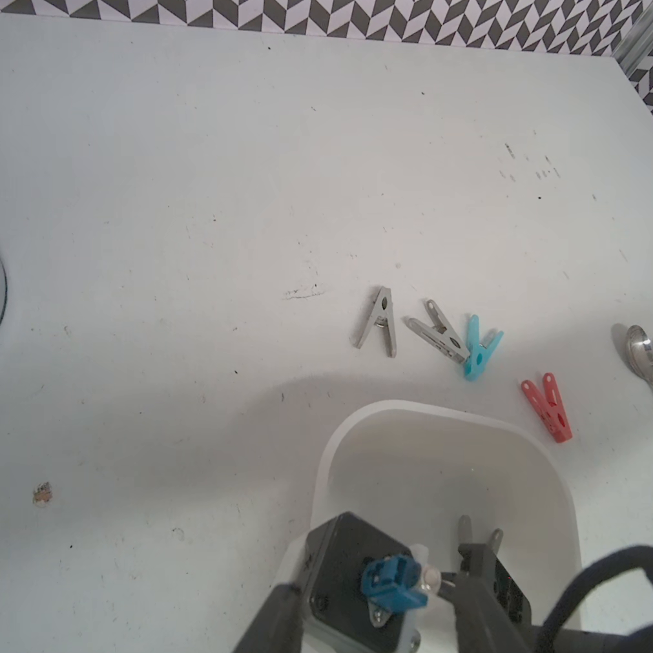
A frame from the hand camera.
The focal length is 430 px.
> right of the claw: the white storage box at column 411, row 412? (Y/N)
Y
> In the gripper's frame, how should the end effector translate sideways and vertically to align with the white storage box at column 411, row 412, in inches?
Move the gripper 1.4 inches right and 2.8 inches down.
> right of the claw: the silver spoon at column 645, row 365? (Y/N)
Y
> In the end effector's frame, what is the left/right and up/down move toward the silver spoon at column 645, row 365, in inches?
Aligning the claw with the silver spoon at column 645, row 365 in the gripper's frame takes 11.2 inches right and 4.8 inches down.
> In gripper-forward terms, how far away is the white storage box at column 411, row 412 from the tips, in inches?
It's 6.4 inches.
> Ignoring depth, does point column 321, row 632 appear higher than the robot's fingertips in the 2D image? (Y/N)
N.
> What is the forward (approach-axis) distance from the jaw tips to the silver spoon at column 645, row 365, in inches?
12.2 inches in the pointing direction.
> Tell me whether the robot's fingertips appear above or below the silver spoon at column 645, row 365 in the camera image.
The robot's fingertips appear below the silver spoon at column 645, row 365 in the camera image.
